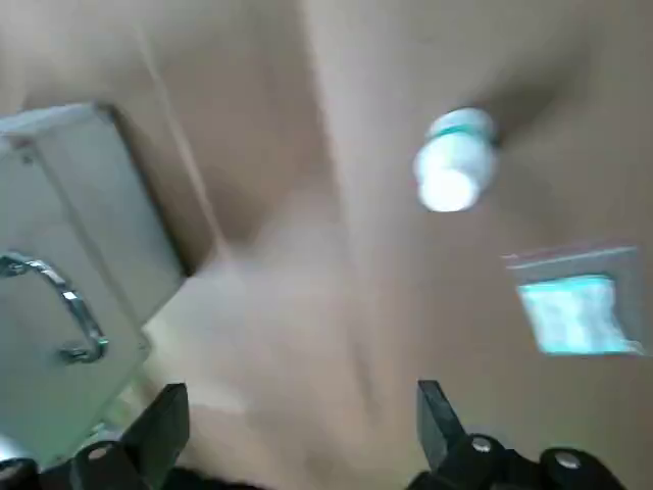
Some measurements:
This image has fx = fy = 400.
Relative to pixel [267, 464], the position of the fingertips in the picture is higher.
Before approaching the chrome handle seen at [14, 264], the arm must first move 27 centimetres left and 2 centimetres up.
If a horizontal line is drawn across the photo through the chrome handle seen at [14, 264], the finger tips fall below it.
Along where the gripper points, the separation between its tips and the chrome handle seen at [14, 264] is 19 centimetres.
